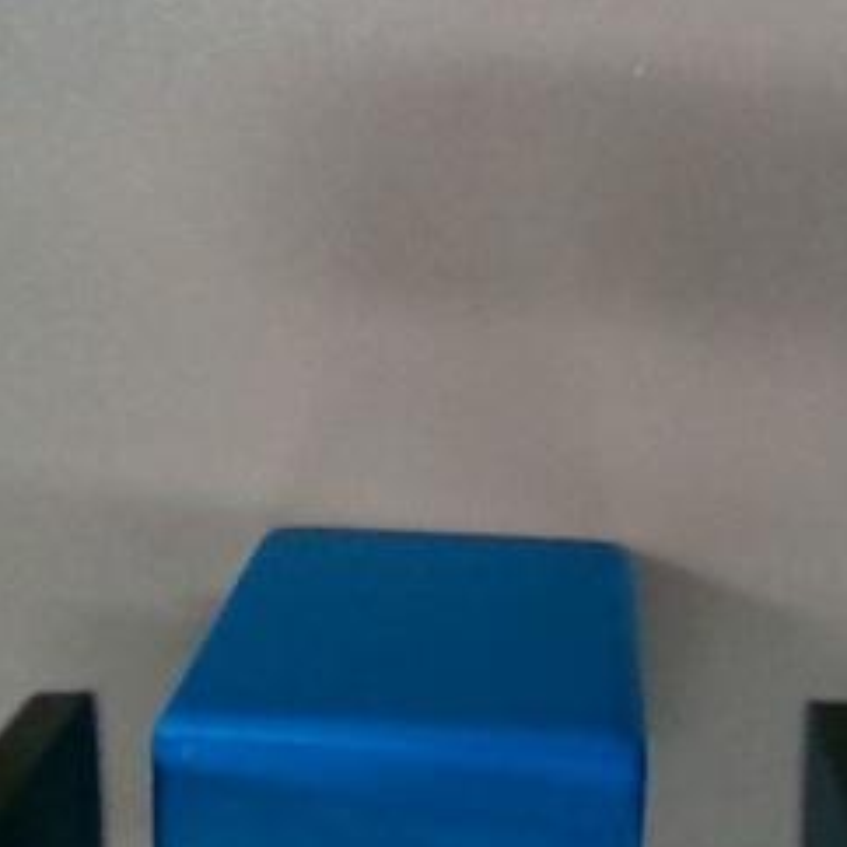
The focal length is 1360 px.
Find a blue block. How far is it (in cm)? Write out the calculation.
Pixel: (400, 740)
Opposite edges: (155, 808), (642, 808)
Span in pixels = 642 − 155 = 487 px
True span ≈ 4.8 cm
Distance from the camera = focal length × true span ÷ span in pixels = 1360 × 4.8 ÷ 487 = 13.4 cm
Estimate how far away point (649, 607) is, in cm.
17.8
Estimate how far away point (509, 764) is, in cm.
13.1
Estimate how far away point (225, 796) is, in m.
0.13
